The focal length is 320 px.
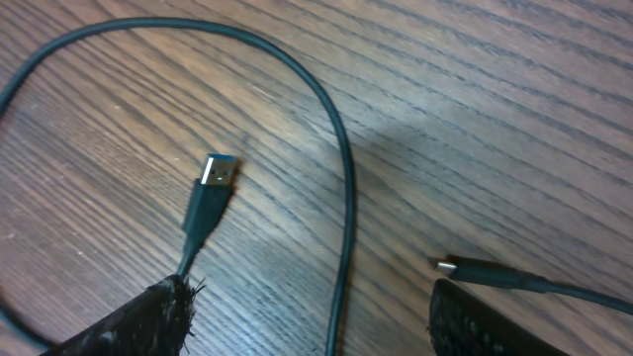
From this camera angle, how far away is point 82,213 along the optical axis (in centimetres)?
16.3

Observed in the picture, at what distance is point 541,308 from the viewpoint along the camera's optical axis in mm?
128

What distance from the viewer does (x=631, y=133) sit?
12.2 cm

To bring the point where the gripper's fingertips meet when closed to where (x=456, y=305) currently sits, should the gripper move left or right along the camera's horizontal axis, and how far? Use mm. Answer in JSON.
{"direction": "right", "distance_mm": 35}

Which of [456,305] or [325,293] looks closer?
[456,305]

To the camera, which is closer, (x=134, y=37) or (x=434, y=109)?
(x=434, y=109)

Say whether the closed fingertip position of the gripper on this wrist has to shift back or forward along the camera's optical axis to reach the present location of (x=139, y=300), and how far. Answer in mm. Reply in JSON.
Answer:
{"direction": "back", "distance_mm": 19}

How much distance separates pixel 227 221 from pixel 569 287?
0.145 metres

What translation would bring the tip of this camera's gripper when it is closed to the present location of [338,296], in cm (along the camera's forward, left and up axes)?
(4.4, -1.1, -1.7)

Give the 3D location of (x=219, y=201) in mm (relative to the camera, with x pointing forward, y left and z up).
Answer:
(143, 42, -11)

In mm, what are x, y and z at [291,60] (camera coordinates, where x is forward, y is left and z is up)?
(142, 10, 51)

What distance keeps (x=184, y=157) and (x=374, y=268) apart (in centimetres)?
10.1

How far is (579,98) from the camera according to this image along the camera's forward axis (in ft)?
0.409

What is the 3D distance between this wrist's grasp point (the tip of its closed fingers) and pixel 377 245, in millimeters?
52

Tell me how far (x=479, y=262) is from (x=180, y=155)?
0.140 m

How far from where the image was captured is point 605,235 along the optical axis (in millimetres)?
124

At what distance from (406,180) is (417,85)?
1.58 inches

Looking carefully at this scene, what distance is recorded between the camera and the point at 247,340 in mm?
149

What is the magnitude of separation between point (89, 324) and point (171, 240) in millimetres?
65

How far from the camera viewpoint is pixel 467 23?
0.131 m

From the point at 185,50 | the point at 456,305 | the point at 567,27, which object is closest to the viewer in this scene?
the point at 456,305

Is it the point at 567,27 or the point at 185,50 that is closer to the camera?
the point at 567,27

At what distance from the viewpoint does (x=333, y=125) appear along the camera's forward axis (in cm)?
14.0

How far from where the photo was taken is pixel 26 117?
6.57 inches

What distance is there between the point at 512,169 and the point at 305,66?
0.097 meters

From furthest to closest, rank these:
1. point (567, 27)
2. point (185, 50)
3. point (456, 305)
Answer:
point (185, 50) > point (567, 27) > point (456, 305)

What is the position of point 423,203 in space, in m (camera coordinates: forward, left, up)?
(0.135, -0.046, -0.011)
